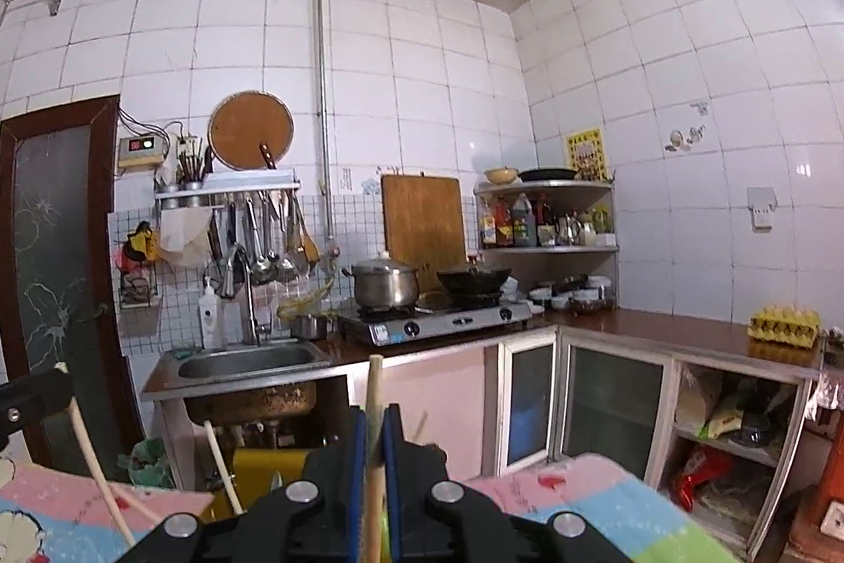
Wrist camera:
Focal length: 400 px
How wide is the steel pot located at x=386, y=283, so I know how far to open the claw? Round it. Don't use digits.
twenty-four centimetres
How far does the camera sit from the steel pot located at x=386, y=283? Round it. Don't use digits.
one hundred thirty-nine centimetres
